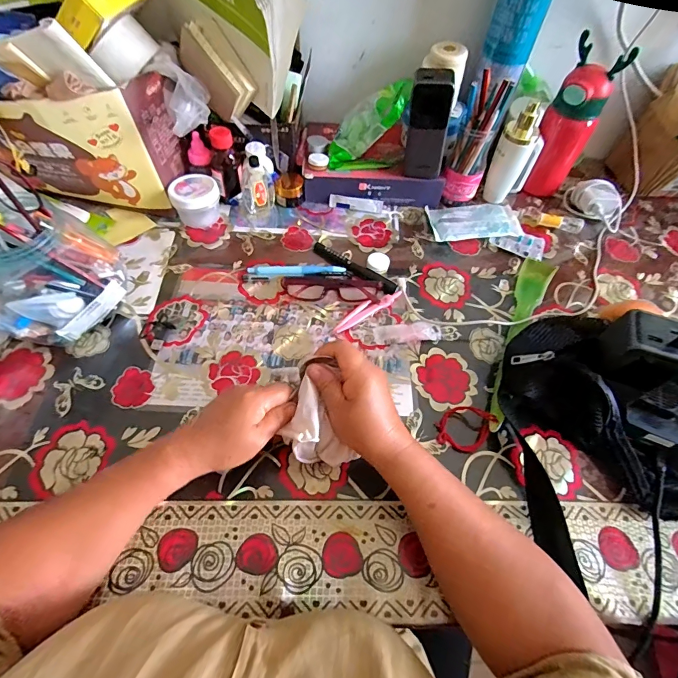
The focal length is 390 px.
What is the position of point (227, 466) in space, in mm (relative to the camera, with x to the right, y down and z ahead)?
(-97, 110, 337)

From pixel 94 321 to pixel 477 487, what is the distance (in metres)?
0.473

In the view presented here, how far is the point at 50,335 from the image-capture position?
44.5 cm

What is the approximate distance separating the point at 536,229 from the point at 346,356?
0.434 m

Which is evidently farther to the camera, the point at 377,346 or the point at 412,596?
the point at 377,346

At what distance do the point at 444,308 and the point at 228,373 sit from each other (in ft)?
0.949

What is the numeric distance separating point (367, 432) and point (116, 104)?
1.522 ft

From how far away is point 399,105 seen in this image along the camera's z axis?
1.690ft

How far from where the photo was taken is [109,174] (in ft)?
1.700

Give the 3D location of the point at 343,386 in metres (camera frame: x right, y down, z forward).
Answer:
(0.004, 0.043, 0.354)

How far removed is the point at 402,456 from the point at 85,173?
20.83 inches

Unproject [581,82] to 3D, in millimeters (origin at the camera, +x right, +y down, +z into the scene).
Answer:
(326, -346, 525)

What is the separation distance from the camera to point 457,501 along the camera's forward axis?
32.3cm

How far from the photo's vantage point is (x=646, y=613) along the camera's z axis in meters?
0.345

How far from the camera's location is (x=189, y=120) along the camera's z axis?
45.0cm

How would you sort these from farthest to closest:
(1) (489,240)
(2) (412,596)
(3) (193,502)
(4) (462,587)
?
(1) (489,240), (3) (193,502), (2) (412,596), (4) (462,587)

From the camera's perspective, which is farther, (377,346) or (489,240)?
(489,240)

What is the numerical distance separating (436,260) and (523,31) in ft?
0.999

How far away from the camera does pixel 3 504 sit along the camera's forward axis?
1.216 feet

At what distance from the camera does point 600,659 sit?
258 millimetres

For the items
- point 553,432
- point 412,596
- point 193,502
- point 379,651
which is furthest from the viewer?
point 553,432

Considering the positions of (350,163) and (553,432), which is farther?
(350,163)

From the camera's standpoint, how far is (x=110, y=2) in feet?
1.367
